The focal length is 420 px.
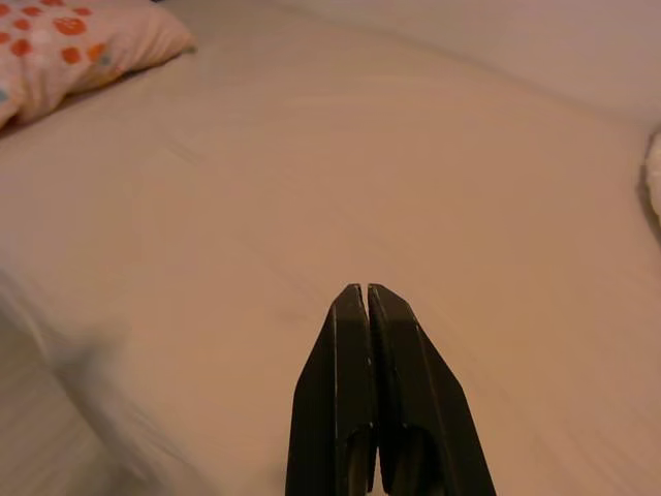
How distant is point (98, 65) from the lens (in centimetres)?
75.7

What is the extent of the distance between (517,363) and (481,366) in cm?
3.9

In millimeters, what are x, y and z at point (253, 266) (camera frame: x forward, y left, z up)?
(461, 84, -24)

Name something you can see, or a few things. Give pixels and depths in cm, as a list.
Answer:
- pillow [73,36]: 72.0 cm

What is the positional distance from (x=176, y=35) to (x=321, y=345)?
3.116 ft

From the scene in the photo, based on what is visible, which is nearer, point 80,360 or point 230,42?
point 80,360

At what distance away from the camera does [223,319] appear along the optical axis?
16.45 inches

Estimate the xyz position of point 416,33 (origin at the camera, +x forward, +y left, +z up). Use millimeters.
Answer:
(903, -185, 453)

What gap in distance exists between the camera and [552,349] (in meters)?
0.431

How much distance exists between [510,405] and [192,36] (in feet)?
2.937

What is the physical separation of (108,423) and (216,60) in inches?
27.82

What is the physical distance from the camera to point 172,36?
2.808ft

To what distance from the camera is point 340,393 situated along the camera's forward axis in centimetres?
7.0

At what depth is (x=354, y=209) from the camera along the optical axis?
1.752 feet

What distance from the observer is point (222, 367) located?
0.388 m

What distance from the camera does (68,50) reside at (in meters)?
0.715

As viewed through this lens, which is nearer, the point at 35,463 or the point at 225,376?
the point at 225,376

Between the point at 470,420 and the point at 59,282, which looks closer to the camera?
the point at 470,420
